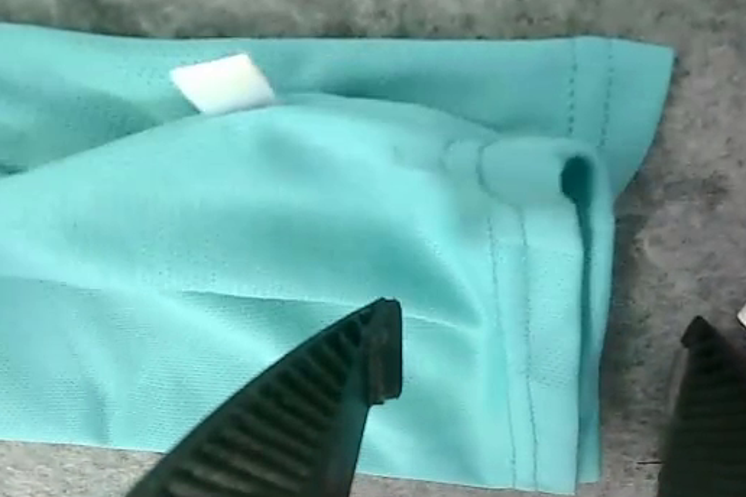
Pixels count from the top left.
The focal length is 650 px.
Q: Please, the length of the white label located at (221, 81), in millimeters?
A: Somewhere around 17 mm.
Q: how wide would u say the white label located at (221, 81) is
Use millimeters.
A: Maybe 11 mm.
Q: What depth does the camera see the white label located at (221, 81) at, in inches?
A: It's roughly 5.1 in from the lens.
